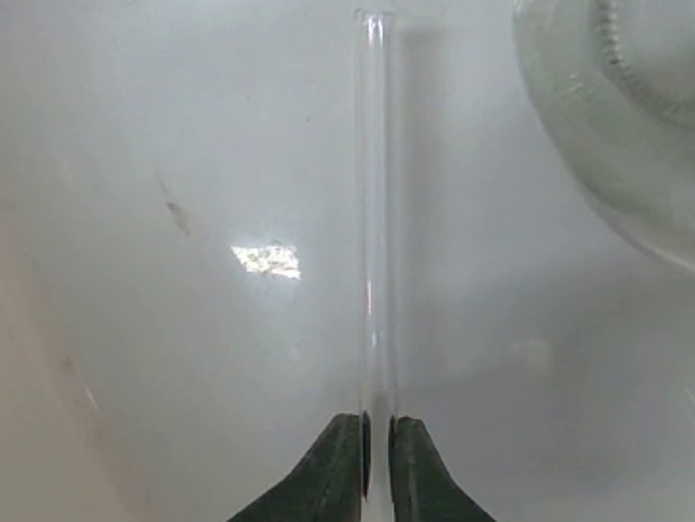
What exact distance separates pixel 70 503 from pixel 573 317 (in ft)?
0.399

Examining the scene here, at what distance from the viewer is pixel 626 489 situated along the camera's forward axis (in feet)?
0.516

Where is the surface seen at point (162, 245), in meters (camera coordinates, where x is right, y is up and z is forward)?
(-0.037, 0.003, 0.156)

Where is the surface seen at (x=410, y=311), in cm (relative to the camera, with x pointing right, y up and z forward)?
(1.3, -1.0, 15.3)

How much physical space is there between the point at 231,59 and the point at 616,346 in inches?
3.67

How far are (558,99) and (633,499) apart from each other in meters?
0.103

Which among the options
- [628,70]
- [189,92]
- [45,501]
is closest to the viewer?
[628,70]

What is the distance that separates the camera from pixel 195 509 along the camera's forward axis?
172 millimetres

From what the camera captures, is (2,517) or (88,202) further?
(2,517)

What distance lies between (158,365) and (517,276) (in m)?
0.078

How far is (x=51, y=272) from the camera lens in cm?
16.0

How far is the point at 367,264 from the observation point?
0.151m

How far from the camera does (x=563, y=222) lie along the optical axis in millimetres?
144

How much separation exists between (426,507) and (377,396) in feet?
0.210

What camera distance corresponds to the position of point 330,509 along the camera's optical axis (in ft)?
0.327

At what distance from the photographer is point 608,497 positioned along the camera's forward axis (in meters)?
0.158

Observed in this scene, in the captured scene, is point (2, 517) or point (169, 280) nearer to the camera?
point (169, 280)

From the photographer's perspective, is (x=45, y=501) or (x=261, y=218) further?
(x=45, y=501)

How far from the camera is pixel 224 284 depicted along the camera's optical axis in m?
0.156

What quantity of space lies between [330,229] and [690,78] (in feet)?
0.267

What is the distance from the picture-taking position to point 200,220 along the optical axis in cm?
15.3

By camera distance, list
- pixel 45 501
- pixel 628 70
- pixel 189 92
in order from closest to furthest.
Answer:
pixel 628 70
pixel 189 92
pixel 45 501

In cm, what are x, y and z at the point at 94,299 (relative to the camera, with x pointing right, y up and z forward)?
(-5.2, -0.8, 16.1)
